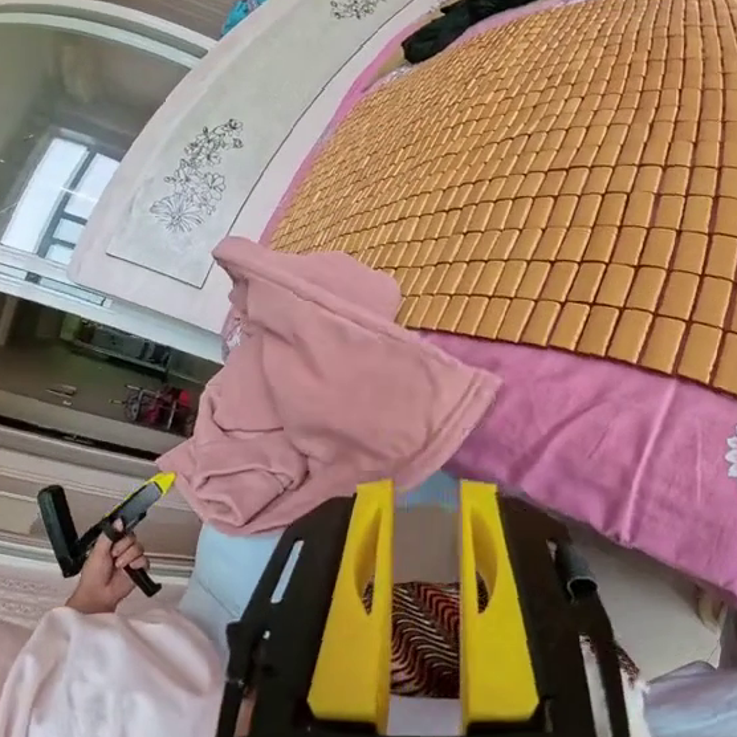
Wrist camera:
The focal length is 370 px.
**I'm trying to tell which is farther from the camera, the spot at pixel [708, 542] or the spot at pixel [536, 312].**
the spot at pixel [536, 312]

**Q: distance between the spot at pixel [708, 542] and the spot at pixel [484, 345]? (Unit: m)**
0.221 metres

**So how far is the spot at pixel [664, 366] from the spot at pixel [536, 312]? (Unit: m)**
0.110 metres

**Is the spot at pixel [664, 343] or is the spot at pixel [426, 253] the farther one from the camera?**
the spot at pixel [426, 253]

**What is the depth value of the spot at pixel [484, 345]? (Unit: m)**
0.304 metres

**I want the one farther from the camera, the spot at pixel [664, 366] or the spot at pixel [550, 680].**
the spot at pixel [664, 366]

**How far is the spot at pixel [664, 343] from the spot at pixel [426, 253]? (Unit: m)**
0.288 metres

